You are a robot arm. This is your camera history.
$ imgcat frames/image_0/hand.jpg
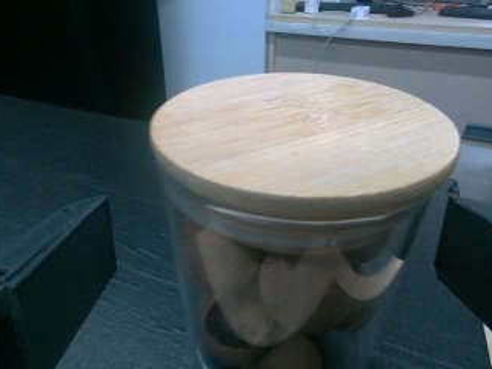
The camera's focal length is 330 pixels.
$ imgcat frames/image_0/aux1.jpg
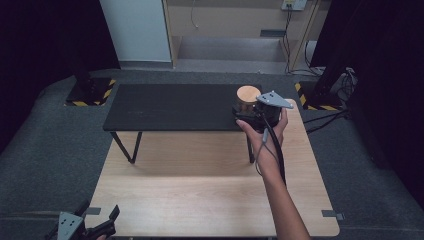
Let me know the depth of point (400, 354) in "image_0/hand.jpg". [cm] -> 13.5 centimetres
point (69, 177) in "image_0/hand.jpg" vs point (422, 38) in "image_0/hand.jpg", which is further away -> point (422, 38) in "image_0/hand.jpg"
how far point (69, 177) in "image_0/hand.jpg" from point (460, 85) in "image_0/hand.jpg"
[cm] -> 136.1 centimetres
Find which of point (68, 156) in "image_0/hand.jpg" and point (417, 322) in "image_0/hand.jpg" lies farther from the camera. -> point (68, 156) in "image_0/hand.jpg"
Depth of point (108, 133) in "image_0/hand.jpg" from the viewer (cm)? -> 28.2 centimetres
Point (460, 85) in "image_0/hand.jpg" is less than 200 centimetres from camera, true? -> yes
